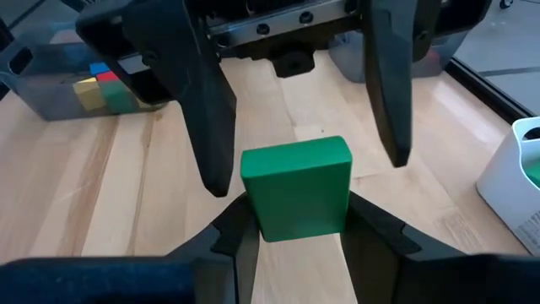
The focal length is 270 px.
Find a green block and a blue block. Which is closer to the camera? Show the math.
Green block: pixel (295, 173), depth ≈ 7.6 cm
Blue block: pixel (98, 70), depth ≈ 39.9 cm
Depths: 7.6 < 39.9
Closer to the camera: green block
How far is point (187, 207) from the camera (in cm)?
28.6
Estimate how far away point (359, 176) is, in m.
0.316
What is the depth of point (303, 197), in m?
0.083
